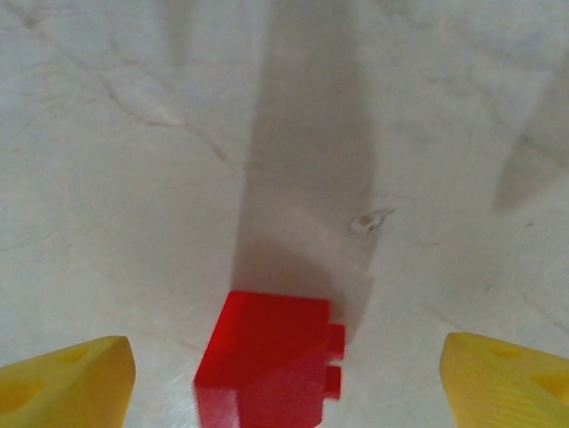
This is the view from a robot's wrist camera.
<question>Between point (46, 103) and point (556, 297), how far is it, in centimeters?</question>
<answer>Approx. 13.4 centimeters</answer>
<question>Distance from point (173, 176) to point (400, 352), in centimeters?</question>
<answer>Approx. 8.0 centimeters</answer>
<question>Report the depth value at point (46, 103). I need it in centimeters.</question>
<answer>Approx. 9.2 centimeters</answer>
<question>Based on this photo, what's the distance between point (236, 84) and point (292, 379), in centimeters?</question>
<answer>Approx. 6.9 centimeters</answer>
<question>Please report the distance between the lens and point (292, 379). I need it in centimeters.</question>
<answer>Approx. 9.2 centimeters</answer>
